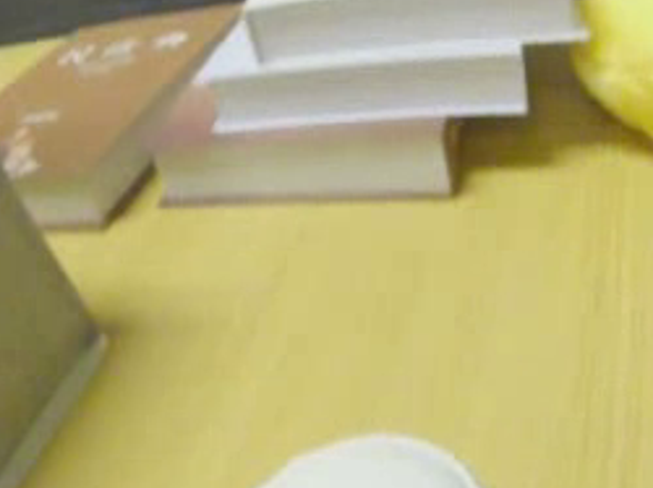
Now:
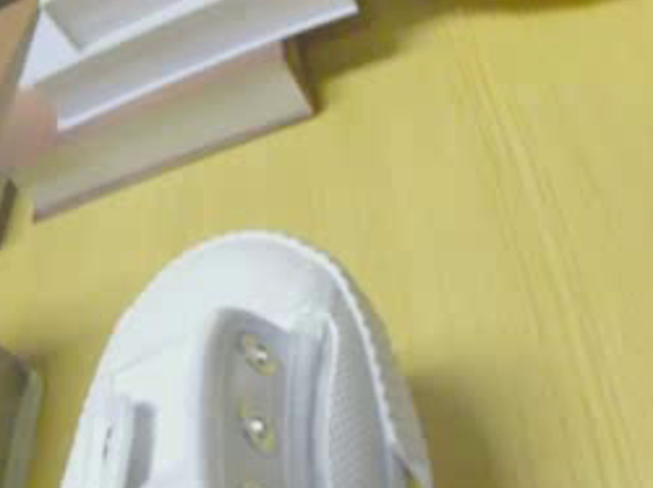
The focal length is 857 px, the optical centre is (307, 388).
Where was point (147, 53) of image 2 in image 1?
[320, 89]
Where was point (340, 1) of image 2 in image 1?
[514, 98]
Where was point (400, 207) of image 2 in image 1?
[498, 298]
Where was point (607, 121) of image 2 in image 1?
out of view
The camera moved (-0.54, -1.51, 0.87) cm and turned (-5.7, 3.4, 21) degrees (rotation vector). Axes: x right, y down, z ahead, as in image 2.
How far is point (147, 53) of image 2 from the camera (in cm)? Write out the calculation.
Same point in image 1: (320, 89)
Lens distortion: too large to triangulate
Depth ≈ 37.4 cm
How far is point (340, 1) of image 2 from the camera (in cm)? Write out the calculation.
Same point in image 1: (514, 98)
Lens distortion: too large to triangulate
Depth ≈ 36.2 cm
